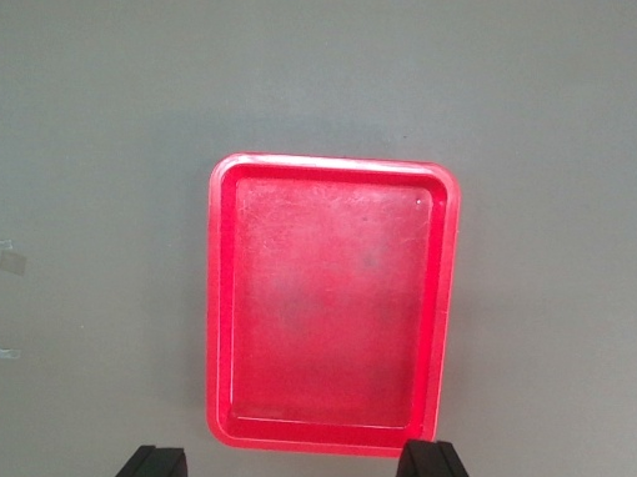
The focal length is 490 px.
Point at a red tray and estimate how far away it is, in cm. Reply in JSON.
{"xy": [332, 249], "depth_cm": 54.5}
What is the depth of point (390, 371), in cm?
56.9
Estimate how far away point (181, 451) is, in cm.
15.6
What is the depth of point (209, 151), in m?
0.531
